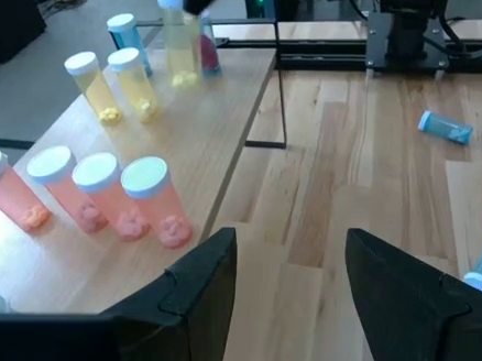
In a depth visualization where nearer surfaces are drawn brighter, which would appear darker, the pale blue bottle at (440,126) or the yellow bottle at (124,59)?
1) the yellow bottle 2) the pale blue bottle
2)
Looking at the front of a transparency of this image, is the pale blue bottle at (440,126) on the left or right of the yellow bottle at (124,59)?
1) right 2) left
1)
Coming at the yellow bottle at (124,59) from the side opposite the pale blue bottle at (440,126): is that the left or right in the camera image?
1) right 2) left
2)
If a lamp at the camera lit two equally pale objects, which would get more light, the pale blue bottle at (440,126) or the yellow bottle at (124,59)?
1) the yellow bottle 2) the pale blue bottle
1)
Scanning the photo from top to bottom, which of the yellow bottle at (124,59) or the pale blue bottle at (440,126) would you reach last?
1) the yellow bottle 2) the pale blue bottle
2)
